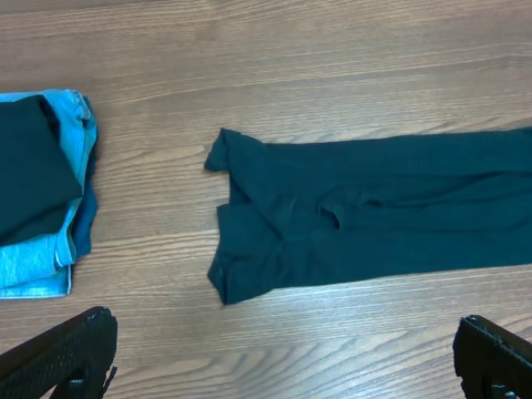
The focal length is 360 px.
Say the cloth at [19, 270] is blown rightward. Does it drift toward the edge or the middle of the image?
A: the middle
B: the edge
A

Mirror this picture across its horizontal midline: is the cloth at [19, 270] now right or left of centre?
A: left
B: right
A

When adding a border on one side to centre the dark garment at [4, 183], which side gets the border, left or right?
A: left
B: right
A

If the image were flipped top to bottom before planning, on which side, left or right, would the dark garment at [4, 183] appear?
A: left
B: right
A

